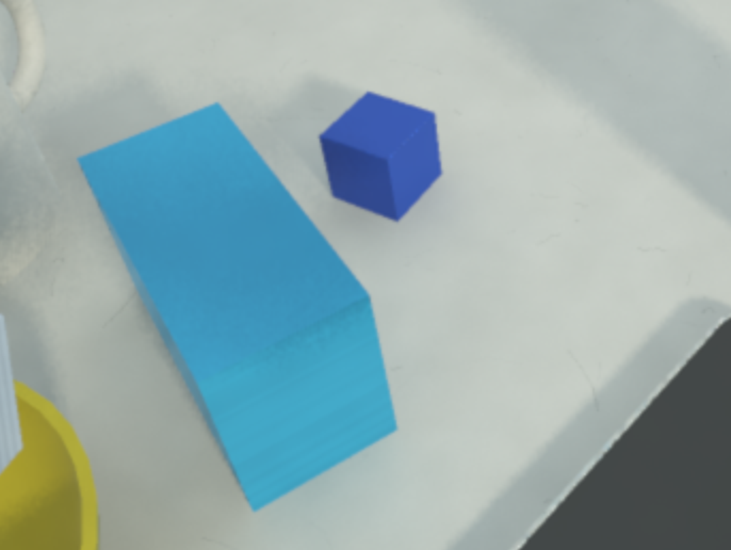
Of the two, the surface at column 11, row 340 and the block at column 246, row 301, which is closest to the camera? block at column 246, row 301
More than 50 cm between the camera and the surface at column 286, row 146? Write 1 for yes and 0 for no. 0
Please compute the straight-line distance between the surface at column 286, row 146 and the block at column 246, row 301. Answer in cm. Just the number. 13.6
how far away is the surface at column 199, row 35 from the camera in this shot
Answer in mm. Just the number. 407
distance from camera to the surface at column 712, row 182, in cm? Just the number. 30.1
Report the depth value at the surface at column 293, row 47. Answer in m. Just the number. 0.391
